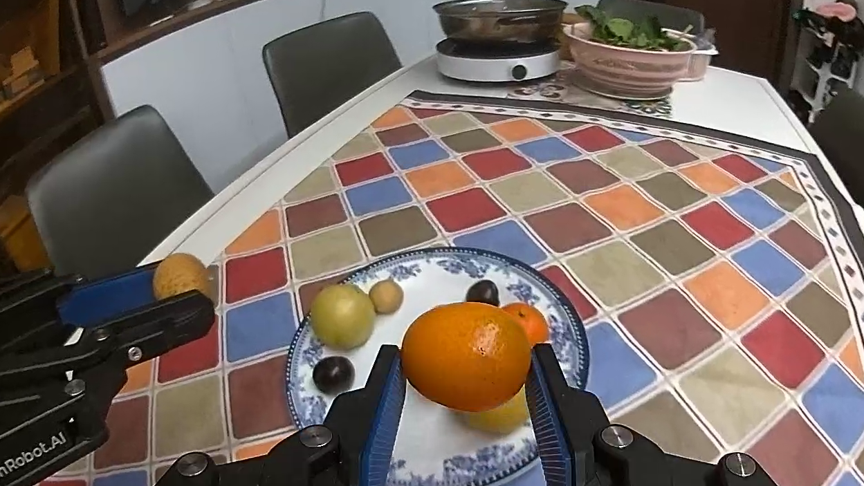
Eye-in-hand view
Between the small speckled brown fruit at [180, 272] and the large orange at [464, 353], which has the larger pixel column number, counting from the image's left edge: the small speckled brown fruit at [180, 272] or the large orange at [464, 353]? The large orange
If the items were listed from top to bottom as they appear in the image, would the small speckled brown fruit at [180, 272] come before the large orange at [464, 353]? Yes
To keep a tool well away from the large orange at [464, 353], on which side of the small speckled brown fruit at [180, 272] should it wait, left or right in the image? Left
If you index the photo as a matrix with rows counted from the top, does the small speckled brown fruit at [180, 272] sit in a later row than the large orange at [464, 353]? No
